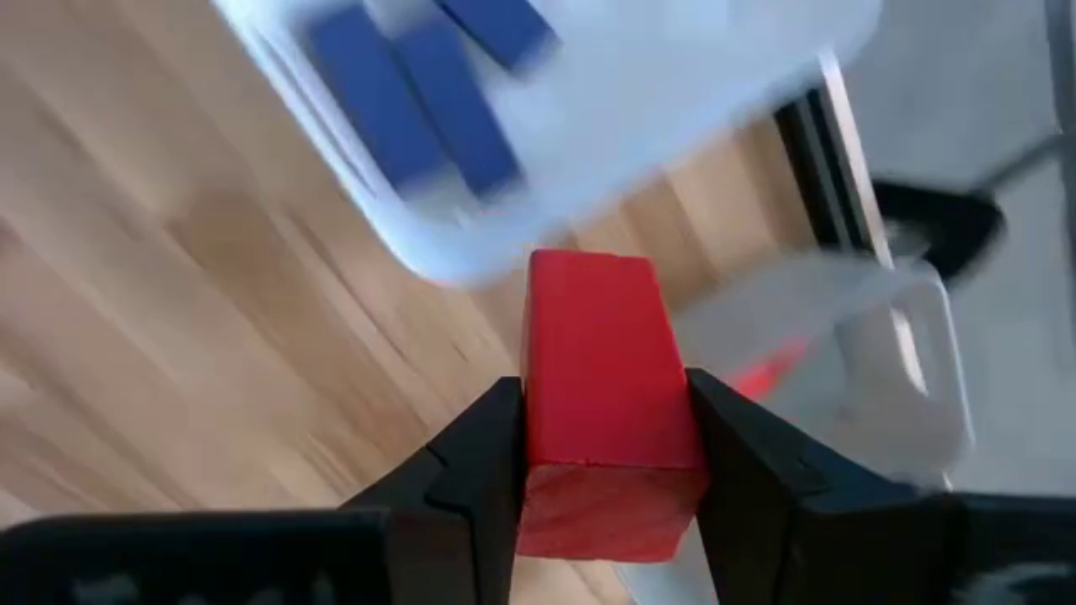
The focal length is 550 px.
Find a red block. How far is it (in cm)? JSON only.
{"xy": [601, 404], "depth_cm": 8.9}
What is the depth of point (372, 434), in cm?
28.3
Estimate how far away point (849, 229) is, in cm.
29.9
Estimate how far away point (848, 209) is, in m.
0.29
